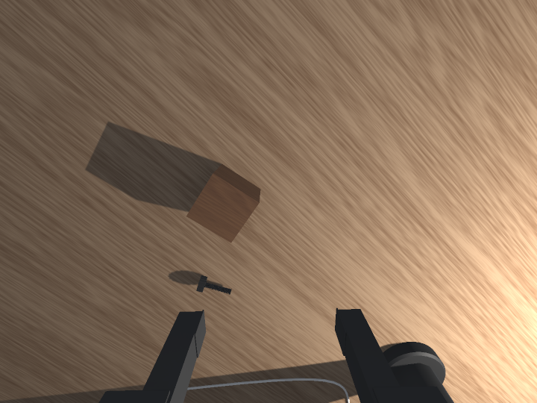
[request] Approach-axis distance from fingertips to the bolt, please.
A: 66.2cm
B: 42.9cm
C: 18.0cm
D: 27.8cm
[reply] C
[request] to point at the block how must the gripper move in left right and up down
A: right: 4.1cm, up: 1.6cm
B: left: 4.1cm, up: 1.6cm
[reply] B
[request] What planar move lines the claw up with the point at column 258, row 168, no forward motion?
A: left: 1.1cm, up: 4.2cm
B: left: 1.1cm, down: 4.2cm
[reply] A
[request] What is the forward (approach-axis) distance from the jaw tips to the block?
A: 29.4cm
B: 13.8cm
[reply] B
